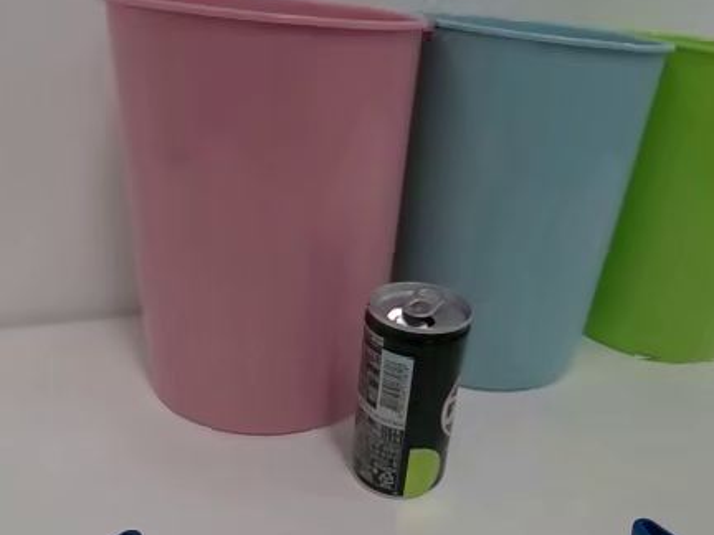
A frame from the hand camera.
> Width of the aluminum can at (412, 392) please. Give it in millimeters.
Approximately 49 mm
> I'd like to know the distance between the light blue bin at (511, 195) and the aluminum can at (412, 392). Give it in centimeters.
Approximately 14.3 cm
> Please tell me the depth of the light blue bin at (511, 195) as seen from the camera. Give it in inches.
Approximately 14.9 in
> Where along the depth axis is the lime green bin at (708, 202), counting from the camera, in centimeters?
Approximately 44.8 cm
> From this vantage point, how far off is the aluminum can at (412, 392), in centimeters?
Approximately 31.2 cm
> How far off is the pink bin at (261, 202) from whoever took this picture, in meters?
Approximately 0.311 m
